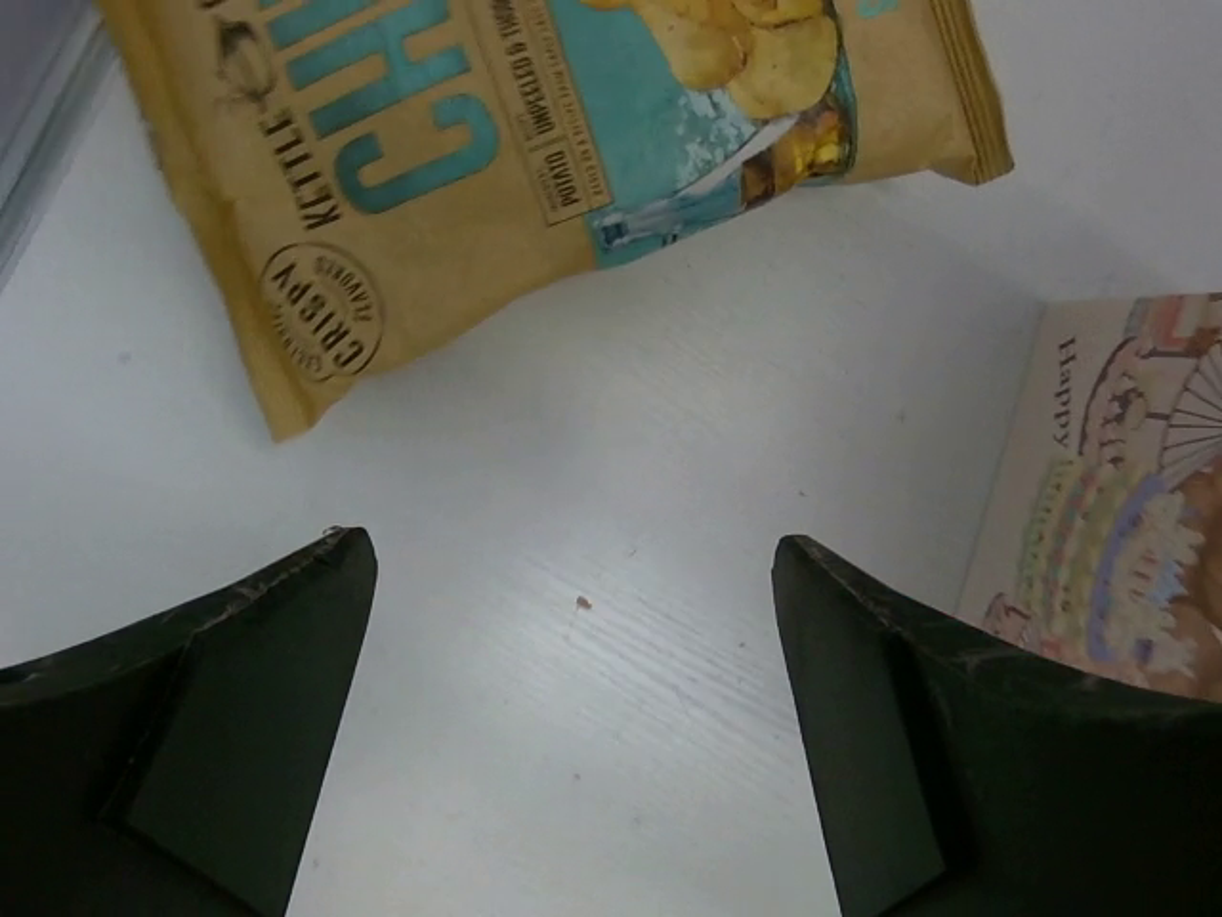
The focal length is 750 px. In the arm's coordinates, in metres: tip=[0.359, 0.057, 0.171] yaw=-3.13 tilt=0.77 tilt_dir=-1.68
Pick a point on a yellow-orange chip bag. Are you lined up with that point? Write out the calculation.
Yellow-orange chip bag: at (554, 134)
Spot straight below the gripper: (540, 461)
Offset right in the image ~ 0.001 m
Offset up in the image ~ 0.104 m
Image right, in the arm's axes = (cos(yaw), sin(yaw)) = (cos(-3.13), sin(-3.13)) = (-1.000, -0.012)
Image up, in the arm's axes = (-sin(yaw), cos(yaw)) = (0.012, -1.000)
Move = offset right * image right + offset up * image up = 0.001 * (-1.000, -0.012) + 0.104 * (0.012, -1.000) = (0.000, -0.104) m
Goal = tip + move = (0.359, 0.057) + (0.000, -0.104) = (0.359, -0.047) m
Distance to move = sqrt(0.000**2 + (-0.104)**2) = 0.104 m
Lined up (within 0.02 m)? 0.104 >= 0.02, so no
